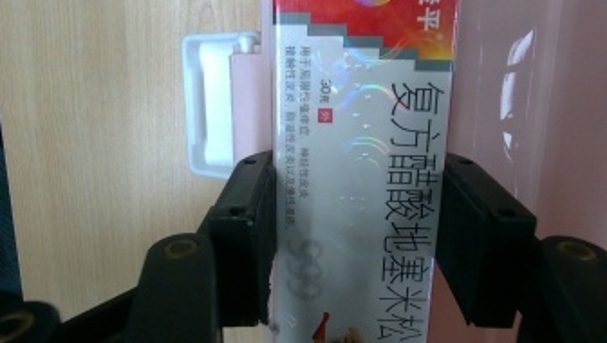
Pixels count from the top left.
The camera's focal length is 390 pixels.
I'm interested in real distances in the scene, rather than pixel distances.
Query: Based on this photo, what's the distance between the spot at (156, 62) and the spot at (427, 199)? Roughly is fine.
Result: 19 cm.
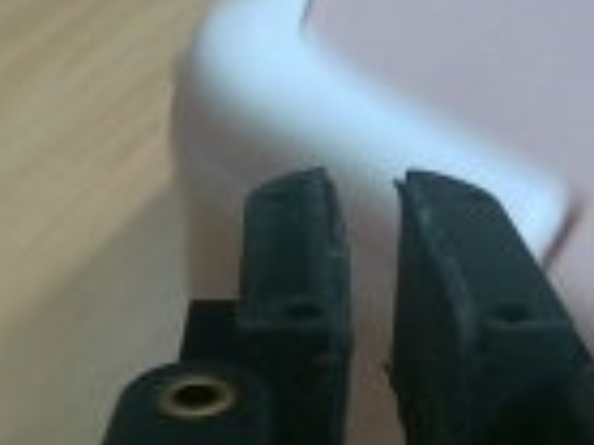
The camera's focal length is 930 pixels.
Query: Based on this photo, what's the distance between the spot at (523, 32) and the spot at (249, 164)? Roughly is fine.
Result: 6 cm.
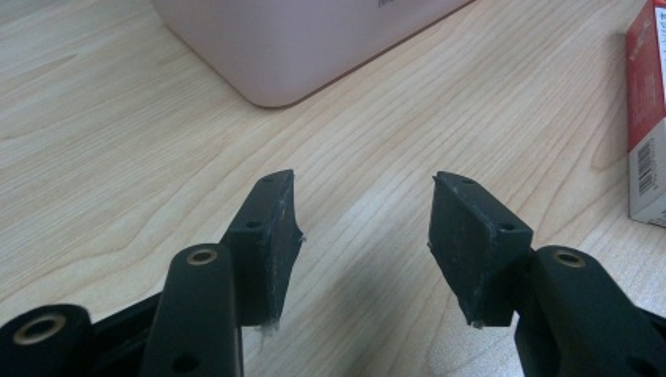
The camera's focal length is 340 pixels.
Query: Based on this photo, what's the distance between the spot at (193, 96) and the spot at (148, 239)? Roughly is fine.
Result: 9 cm.
